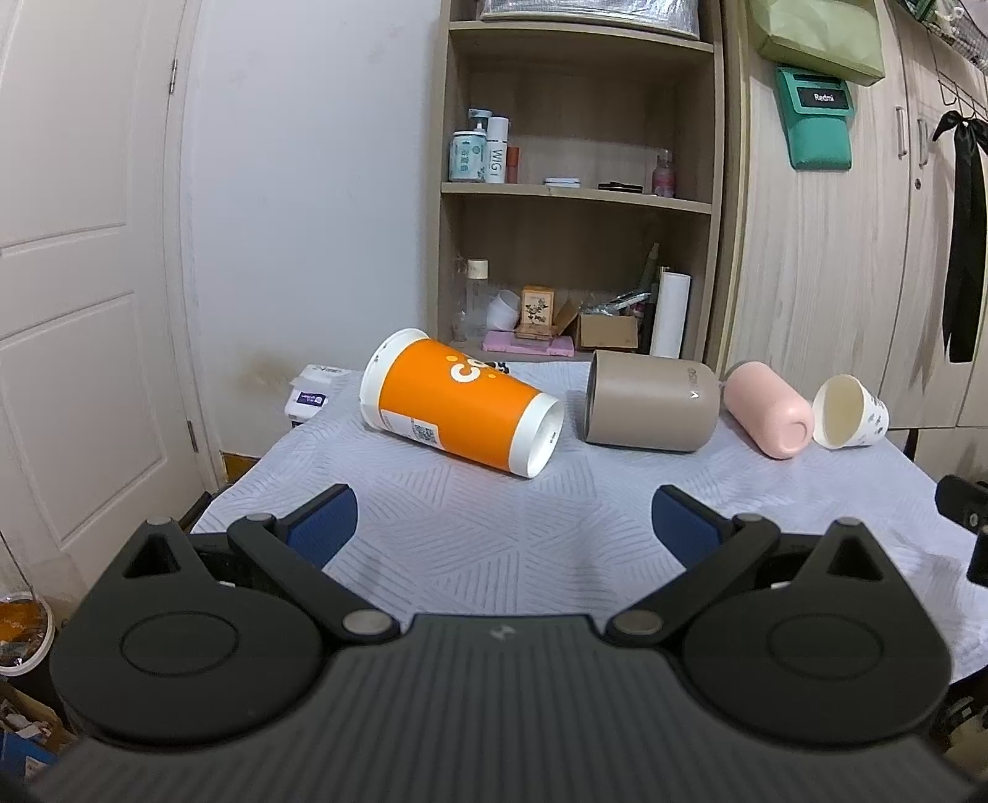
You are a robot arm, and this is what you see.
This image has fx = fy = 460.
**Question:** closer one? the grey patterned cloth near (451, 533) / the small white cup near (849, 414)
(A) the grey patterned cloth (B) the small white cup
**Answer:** (A) the grey patterned cloth

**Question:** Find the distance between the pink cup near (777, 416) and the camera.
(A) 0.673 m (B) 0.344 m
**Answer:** (B) 0.344 m

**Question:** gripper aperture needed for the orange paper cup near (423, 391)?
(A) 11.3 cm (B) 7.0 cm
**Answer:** (B) 7.0 cm

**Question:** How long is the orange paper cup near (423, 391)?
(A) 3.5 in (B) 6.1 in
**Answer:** (B) 6.1 in

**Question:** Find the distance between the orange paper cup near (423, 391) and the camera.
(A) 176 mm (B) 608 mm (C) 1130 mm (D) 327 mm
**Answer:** (D) 327 mm

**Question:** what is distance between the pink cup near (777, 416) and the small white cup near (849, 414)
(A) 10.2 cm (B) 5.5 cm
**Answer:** (A) 10.2 cm

